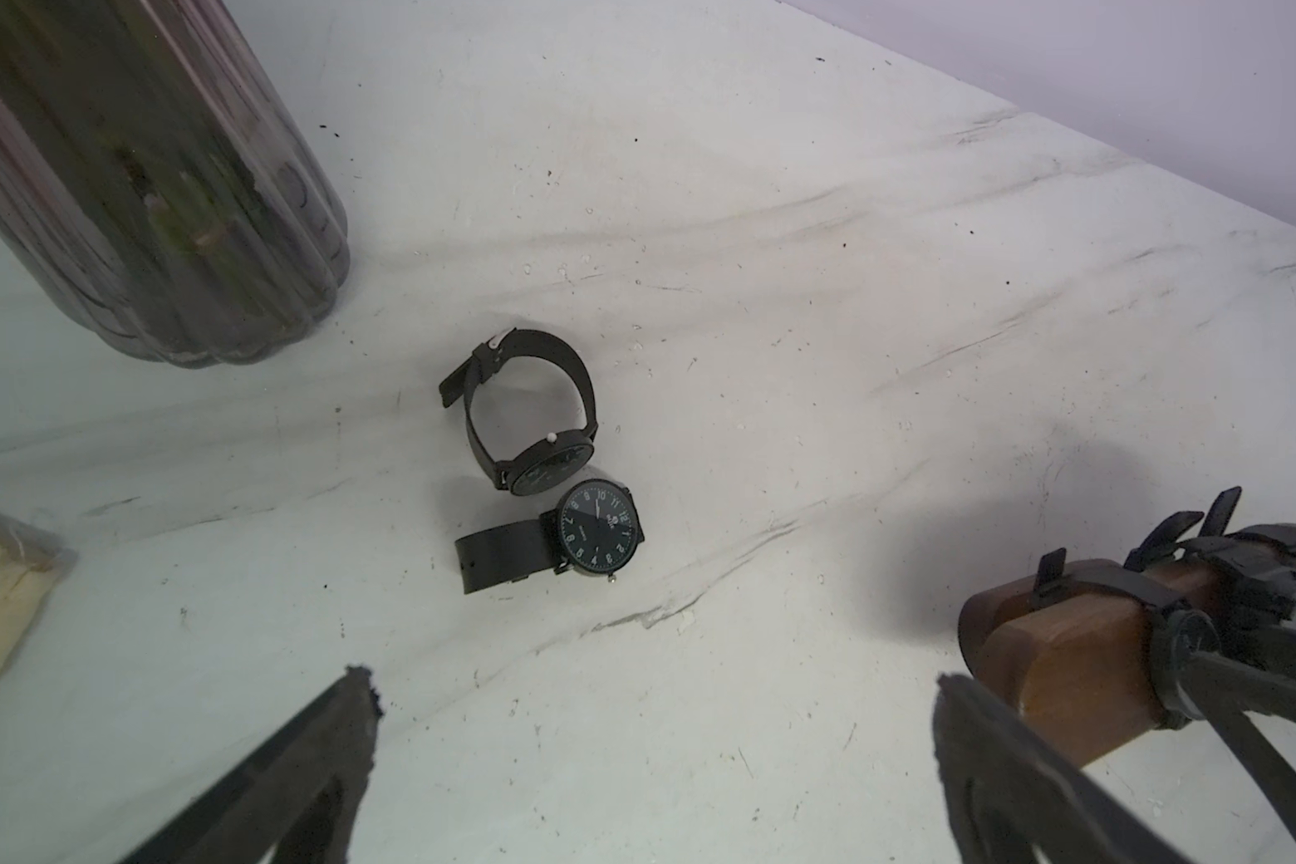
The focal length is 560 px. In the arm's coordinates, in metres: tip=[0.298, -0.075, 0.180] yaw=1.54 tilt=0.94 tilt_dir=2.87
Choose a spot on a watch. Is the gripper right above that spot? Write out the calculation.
Watch: at (587, 537)
Spot straight below the gripper: (540, 684)
Offset right in the image ≈ 0.014 m
Offset up in the image ≈ 0.055 m
Image right, in the arm's axes = (cos(yaw), sin(yaw)) = (cos(1.54), sin(1.54)) = (0.031, 1.000)
Image up, in the arm's axes = (-sin(yaw), cos(yaw)) = (-1.000, 0.031)
Move = offset right × image right + offset up × image up = 0.014 × (0.031, 1.000) + 0.055 × (-1.000, 0.031) = (-0.055, 0.016) m
Target = tip + move = (0.298, -0.075) + (-0.055, 0.016) = (0.243, -0.059) m
Length of the move = √((-0.055)² + 0.016²) = 0.057 m
Lined up (within 0.02 m)? 0.057 ≥ 0.02, so no
